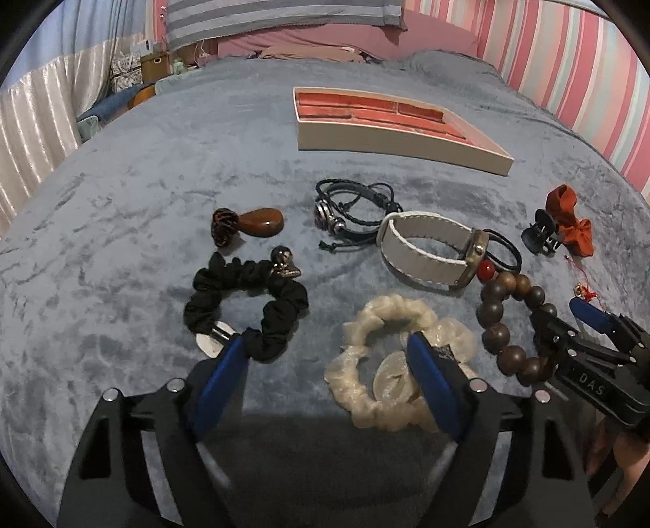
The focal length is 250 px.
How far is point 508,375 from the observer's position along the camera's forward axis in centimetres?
11.8

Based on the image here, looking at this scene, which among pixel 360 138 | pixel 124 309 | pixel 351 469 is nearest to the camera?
pixel 351 469

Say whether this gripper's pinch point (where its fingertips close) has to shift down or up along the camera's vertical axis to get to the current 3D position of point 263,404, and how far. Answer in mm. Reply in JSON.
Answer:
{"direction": "down", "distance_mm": 31}

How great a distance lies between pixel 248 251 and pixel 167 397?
11.4 centimetres

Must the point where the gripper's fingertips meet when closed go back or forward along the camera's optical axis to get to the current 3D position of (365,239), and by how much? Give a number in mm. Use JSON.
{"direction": "forward", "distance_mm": 39}

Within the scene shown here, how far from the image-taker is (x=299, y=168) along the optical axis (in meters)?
0.232

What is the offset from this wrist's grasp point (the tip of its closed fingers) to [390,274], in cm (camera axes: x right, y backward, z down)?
(4.1, -2.7, -2.9)

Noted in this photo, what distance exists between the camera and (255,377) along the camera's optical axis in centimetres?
11.1

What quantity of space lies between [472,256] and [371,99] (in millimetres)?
425

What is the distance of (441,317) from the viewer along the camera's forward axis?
143 mm

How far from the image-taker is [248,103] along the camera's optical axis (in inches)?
15.54

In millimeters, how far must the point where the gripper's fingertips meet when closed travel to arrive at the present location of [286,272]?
41

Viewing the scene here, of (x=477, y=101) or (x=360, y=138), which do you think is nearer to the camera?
(x=360, y=138)

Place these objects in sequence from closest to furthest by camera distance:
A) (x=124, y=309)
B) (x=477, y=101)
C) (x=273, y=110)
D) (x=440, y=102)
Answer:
(x=124, y=309) < (x=273, y=110) < (x=440, y=102) < (x=477, y=101)

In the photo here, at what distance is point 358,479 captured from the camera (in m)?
0.081

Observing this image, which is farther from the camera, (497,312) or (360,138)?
(360,138)

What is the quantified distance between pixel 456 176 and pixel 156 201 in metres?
0.333

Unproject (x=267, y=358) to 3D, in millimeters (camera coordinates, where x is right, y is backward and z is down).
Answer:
(-29, -114, 45)

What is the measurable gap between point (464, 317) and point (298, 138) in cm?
23.6

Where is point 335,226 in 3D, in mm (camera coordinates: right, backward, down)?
(6, -168, -27)

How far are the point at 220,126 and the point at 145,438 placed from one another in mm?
380

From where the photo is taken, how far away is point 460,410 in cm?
6.1

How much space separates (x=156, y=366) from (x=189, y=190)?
162 mm

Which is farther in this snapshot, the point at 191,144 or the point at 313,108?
the point at 313,108

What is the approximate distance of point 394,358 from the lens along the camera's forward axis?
116mm

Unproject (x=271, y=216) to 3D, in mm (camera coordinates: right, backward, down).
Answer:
(-40, -176, -36)

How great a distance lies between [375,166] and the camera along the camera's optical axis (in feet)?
0.814
